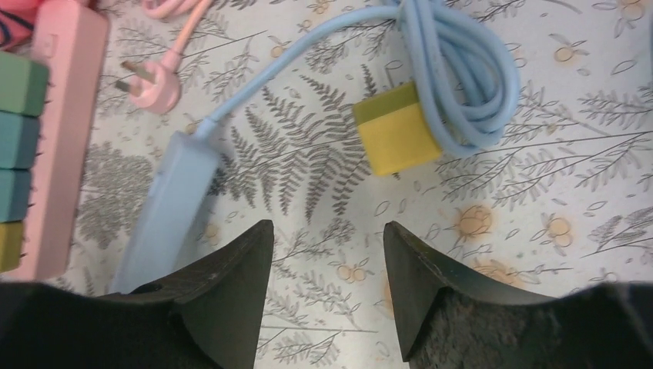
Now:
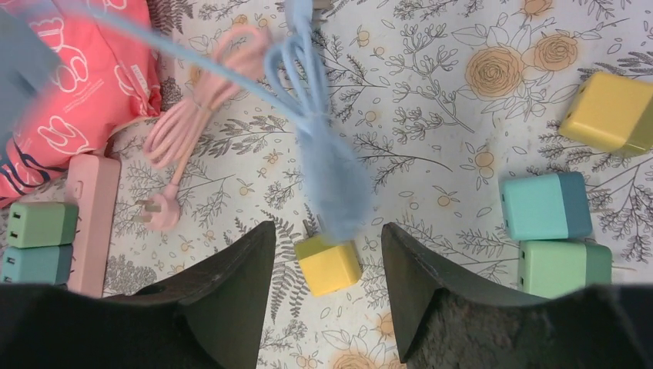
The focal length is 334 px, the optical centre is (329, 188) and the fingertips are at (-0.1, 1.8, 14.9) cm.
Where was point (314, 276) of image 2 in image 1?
[377, 148]
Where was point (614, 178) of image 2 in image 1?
out of view
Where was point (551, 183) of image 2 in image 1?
out of view
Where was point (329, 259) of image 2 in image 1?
[400, 122]
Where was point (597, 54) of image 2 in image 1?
out of view
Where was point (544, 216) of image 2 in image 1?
out of view
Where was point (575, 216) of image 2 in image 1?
out of view
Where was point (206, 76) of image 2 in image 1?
out of view
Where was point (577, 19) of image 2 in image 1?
out of view
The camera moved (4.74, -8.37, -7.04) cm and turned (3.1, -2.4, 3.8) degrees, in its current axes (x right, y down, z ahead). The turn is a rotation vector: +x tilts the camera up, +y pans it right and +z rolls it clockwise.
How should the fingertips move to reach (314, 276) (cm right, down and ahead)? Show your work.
Same point in image 1: (377, 148)
Lens distortion: small
With the camera's turn undone = (377, 148) rotated by (-3.1, 2.4, -3.8) degrees = (389, 162)
Disparity in y = 162 - 276 = -114 px
Pixels from centre = 162 - 188 = -26 px
Depth = (focal length * move down - pixels from centre * move ahead) / disparity = (334 * (-8.37) - (-26) * (-7.04)) / (-114) = (-2795.58 - 183.04) / (-114) = -2978.62 / (-114) = 26.1 cm
Right of the camera = (x - centre x) * depth / focal length = (314 - 329) * 26.1 / 334 = -1.2 cm
Down from the camera = (y - centre y) * depth / focal length = (276 - 188) * 26.1 / 334 = 6.9 cm
From the fingertips = (right, down, depth) - fingertips = (-1.2, 6.9, 26.1) - (-0.1, 1.8, 14.9) = (-1.1, 5.1, 11.2) cm
Is that point where the fingertips would close? no
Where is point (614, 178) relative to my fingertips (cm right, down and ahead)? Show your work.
Same point in image 1: out of view, so can't triangulate
Estimated depth ≈ 21.9 cm
Right of the camera ≈ 18.9 cm
Down from the camera ≈ -0.6 cm
From the fingertips = (right, down, depth) - fingertips = (18.9, -0.6, 21.9) - (-0.1, 1.8, 14.9) = (19.0, -2.4, 7.0) cm
Is that point where the fingertips would close? no
